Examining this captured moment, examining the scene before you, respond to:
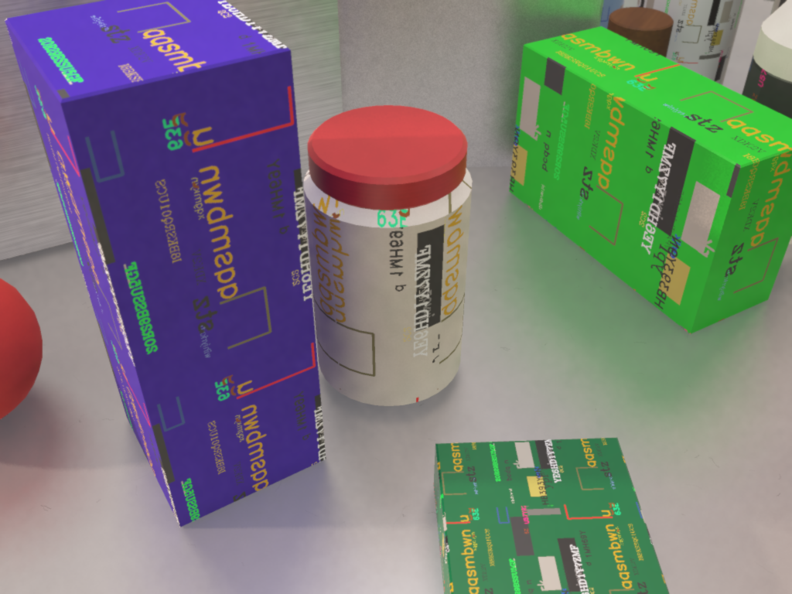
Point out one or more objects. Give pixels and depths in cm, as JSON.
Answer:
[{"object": "jar", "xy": [388, 250], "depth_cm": 32.8}]

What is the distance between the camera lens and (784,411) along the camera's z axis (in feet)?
1.278

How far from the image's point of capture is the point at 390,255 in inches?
12.97

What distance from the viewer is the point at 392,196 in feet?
1.034

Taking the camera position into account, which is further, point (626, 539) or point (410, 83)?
point (410, 83)

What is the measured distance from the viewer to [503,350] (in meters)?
0.423

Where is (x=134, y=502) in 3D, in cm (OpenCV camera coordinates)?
(-11.3, 8.8, 34.9)

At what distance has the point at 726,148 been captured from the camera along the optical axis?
38.1cm

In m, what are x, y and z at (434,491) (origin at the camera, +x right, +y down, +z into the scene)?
(0.017, 0.084, 0.352)

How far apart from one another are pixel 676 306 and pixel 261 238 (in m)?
0.252

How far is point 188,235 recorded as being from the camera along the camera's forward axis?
0.263 metres

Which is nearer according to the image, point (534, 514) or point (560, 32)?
point (534, 514)

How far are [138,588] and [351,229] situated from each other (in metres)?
0.164

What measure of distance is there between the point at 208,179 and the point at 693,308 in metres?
0.276

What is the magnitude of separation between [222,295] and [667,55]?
1.430 ft

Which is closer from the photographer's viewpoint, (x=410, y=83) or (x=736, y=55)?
(x=410, y=83)

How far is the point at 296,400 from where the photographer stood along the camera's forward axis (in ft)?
1.097

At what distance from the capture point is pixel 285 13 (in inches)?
18.83
